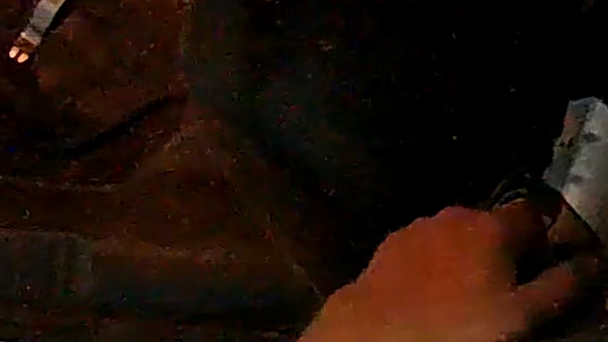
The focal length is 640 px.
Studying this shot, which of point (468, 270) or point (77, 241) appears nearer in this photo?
point (468, 270)

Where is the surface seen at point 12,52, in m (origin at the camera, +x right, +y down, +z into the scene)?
(-0.314, -0.128, 0.660)

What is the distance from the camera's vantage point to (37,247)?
69.3 cm

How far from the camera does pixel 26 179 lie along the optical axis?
2.312ft

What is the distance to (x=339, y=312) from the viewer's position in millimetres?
340

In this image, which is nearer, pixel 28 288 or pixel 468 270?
pixel 468 270

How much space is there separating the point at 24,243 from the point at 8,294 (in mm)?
57

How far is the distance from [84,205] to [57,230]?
0.04 m

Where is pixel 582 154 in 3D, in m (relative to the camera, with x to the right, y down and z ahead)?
(0.135, -0.009, 0.325)

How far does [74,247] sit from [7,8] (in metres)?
0.28

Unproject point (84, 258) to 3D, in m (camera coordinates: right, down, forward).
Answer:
(-0.251, 0.099, 0.714)

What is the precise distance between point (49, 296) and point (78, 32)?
29.2 centimetres

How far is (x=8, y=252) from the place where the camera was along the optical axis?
680mm

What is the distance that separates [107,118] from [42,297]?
0.21 m

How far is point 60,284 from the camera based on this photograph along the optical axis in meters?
0.70

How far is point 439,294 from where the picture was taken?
0.33m

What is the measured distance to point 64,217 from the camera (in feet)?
2.34

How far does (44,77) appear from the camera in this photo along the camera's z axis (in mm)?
680

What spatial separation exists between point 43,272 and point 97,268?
59 millimetres

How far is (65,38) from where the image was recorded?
67.6 cm
